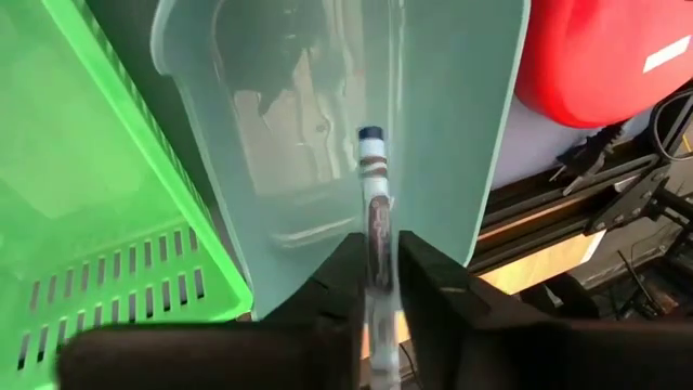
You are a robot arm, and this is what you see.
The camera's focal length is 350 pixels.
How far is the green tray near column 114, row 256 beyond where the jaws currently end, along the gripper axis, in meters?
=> Around 0.045 meters to go.
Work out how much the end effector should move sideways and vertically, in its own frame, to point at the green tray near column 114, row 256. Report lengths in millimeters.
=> Go 117 millimeters left and 28 millimeters down.
